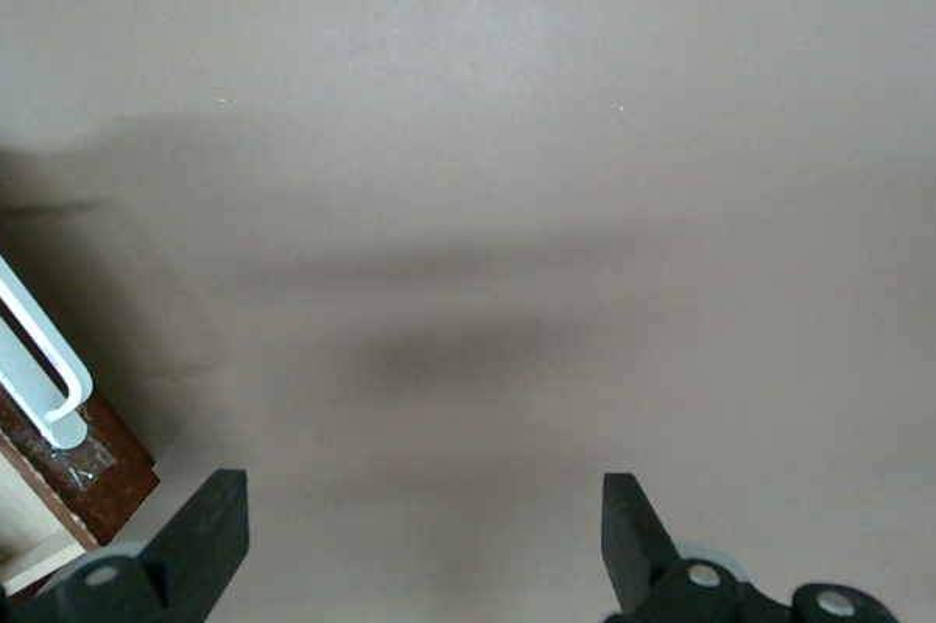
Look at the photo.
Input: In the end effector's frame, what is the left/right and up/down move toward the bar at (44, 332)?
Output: Go 26.5 cm to the left and 3.6 cm down.
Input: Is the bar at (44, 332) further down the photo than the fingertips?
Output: No.
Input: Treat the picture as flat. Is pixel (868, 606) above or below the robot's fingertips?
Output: Pixel (868, 606) appears below the robot's fingertips in the picture.
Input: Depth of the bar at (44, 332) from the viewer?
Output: It's roughly 39.7 cm from the lens.
